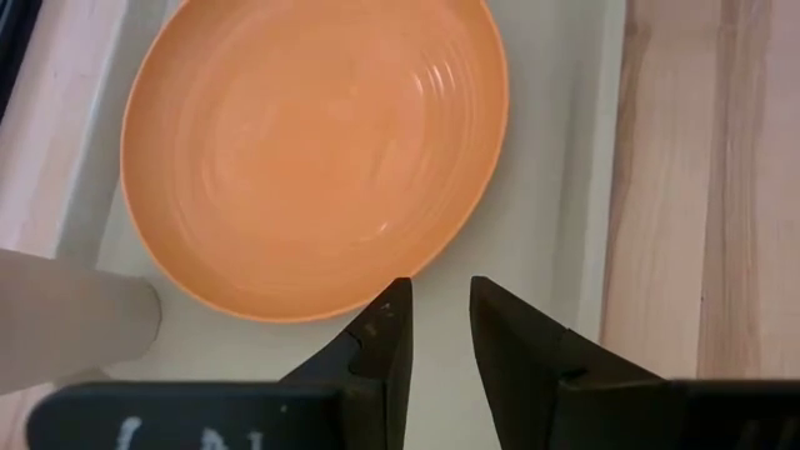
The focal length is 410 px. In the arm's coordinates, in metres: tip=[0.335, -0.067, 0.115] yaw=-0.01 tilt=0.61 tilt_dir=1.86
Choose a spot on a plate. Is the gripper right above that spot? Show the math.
Plate: at (318, 111)
Where the gripper would land: (466, 313)
Error right in the image ~ -0.094 m
Error up in the image ~ 0.133 m
Image right, in the arm's axes = (cos(yaw), sin(yaw)) = (cos(-0.01), sin(-0.01)) = (1.000, -0.010)
Image up, in the arm's axes = (-sin(yaw), cos(yaw)) = (0.010, 1.000)
Move = error right * image right + error up * image up = -0.094 * (1.000, -0.010) + 0.133 * (0.010, 1.000) = (-0.093, 0.134) m
Target = tip + move = (0.335, -0.067) + (-0.093, 0.134) = (0.242, 0.067) m
Length of the move = sqrt((-0.093)**2 + 0.134**2) = 0.163 m
Lined up (within 0.02 m)? 0.163 >= 0.02, so no
